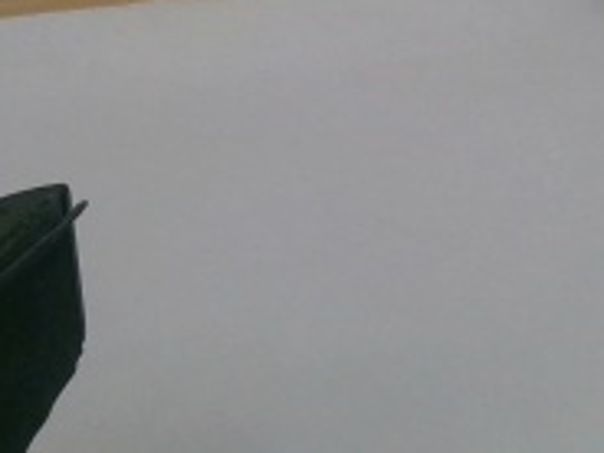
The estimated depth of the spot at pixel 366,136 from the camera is 30.6 centimetres.
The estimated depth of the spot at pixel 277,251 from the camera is 24.4 centimetres.
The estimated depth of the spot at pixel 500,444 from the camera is 18.4 centimetres.
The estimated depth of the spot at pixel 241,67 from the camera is 36.0 centimetres.
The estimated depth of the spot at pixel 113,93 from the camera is 33.5 centimetres.
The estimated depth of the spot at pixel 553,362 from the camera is 20.5 centimetres.
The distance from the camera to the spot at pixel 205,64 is 36.2 centimetres.
